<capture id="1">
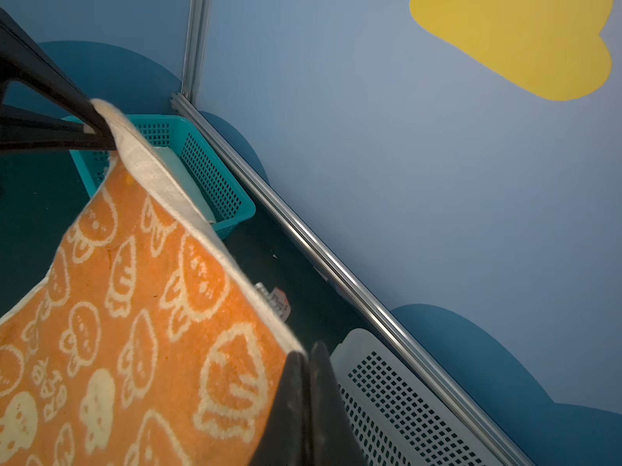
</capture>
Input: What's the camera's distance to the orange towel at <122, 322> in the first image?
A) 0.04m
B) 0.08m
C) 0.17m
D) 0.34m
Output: C
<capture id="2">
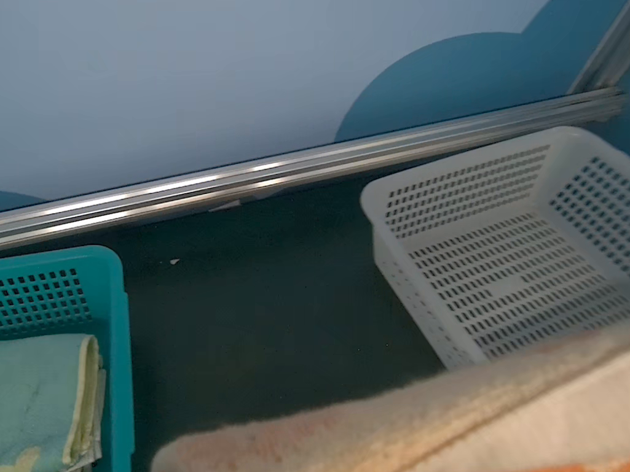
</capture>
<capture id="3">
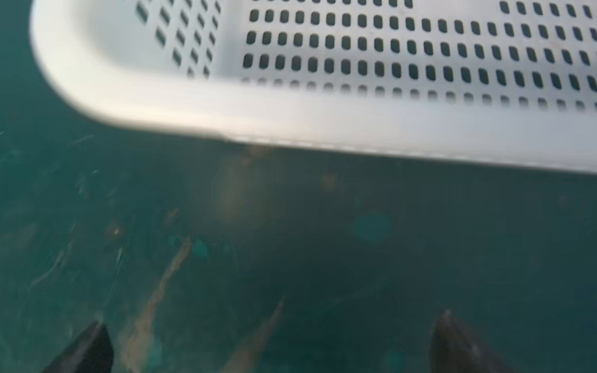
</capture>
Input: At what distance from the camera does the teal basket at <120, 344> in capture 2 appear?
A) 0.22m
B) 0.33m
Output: B
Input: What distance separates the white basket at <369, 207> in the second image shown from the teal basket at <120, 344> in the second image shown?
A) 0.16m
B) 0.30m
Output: B
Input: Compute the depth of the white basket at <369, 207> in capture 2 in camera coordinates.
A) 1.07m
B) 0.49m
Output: B
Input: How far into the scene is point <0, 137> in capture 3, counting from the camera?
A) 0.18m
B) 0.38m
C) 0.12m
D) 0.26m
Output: A
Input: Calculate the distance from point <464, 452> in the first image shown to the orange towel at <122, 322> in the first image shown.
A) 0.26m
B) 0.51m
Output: B
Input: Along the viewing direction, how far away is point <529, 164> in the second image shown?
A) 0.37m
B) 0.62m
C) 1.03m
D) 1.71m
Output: B
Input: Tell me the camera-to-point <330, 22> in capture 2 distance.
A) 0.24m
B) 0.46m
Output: B
